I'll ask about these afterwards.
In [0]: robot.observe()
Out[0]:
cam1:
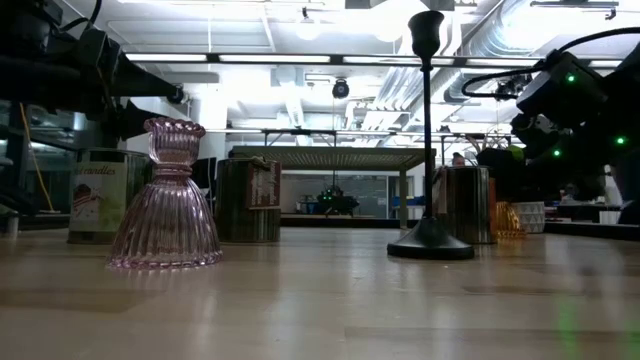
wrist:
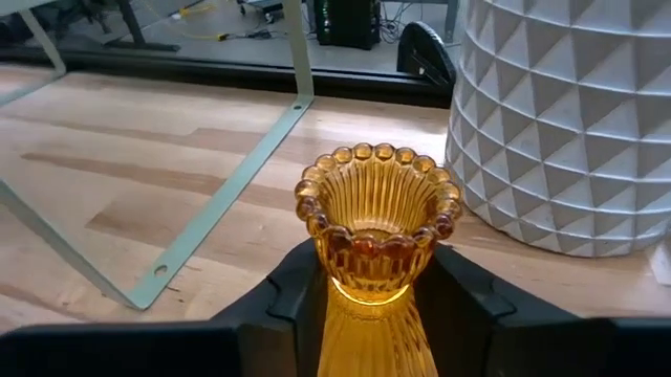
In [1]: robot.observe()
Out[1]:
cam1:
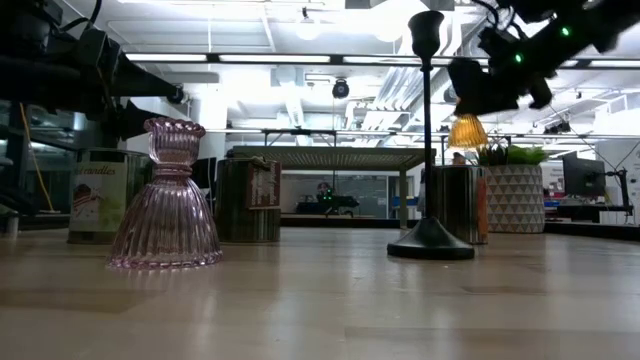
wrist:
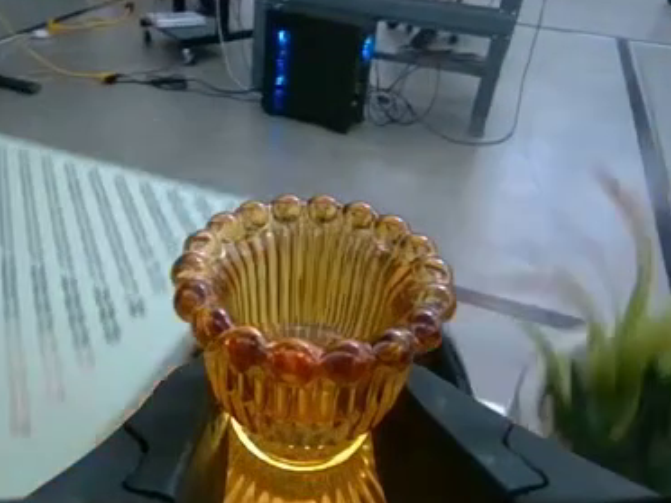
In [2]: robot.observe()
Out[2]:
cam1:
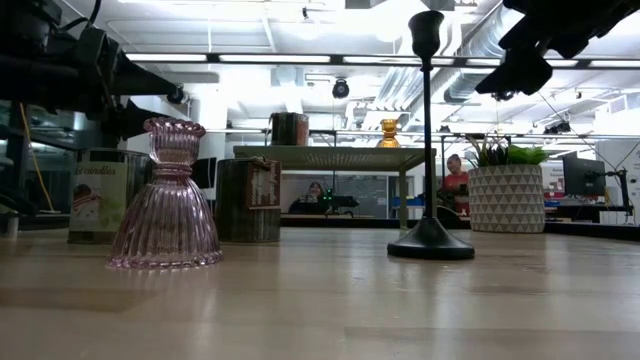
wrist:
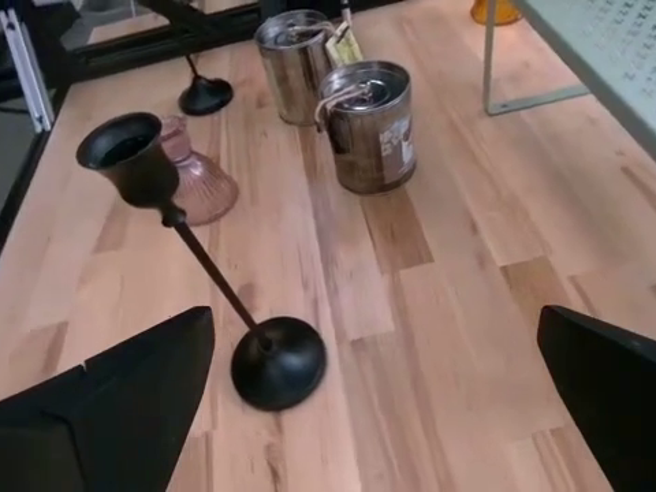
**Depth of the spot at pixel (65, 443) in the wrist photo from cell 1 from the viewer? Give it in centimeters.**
It's roughly 16.5 cm from the lens.

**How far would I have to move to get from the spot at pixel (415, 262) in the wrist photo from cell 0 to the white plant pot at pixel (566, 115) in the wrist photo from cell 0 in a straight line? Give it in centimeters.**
roughly 9.7 cm

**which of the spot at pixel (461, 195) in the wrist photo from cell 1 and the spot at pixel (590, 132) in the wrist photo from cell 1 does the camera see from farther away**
Farther: the spot at pixel (590, 132) in the wrist photo from cell 1

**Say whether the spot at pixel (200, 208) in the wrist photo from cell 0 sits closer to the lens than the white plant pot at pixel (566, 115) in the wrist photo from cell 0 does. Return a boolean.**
false

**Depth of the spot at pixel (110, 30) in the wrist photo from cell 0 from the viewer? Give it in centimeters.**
The camera is 309.4 cm from the spot at pixel (110, 30) in the wrist photo from cell 0.

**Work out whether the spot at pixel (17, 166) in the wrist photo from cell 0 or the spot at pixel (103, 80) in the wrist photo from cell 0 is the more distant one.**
That would be the spot at pixel (103, 80) in the wrist photo from cell 0.

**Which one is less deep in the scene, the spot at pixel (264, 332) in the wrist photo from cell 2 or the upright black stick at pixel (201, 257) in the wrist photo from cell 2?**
The upright black stick at pixel (201, 257) in the wrist photo from cell 2 is in front.

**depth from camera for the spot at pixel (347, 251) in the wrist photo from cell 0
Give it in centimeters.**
The spot at pixel (347, 251) in the wrist photo from cell 0 sits about 7.0 cm away.

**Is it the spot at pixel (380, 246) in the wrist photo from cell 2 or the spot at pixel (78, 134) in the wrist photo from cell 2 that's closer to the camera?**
Should be the spot at pixel (380, 246) in the wrist photo from cell 2.

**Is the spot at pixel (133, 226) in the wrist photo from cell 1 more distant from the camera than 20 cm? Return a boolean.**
true

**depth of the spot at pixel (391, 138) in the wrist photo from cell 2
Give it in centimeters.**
Approximately 36.1 cm.

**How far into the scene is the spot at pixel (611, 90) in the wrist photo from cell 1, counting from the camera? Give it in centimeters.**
354.1 cm, roughly.

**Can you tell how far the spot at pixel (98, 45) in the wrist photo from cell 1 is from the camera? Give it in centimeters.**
About 341.9 cm from the camera.

